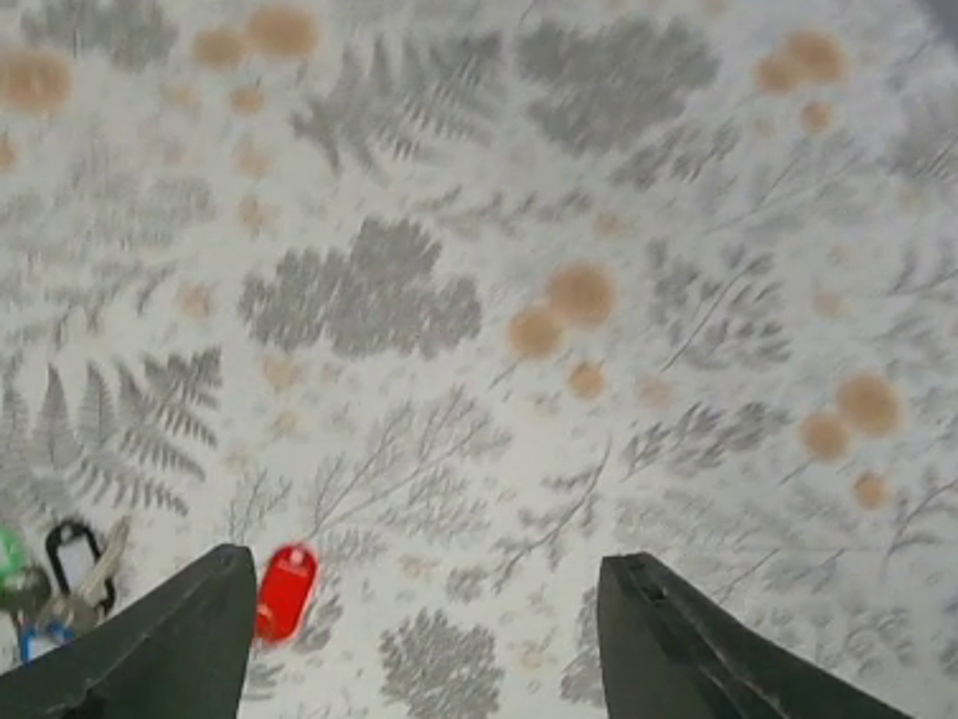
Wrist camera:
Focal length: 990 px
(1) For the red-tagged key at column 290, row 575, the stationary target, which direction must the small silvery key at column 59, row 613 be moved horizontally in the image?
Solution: Right
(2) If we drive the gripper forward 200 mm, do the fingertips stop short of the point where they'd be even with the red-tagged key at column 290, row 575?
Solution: No
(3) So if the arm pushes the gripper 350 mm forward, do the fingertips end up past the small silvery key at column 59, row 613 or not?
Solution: Yes
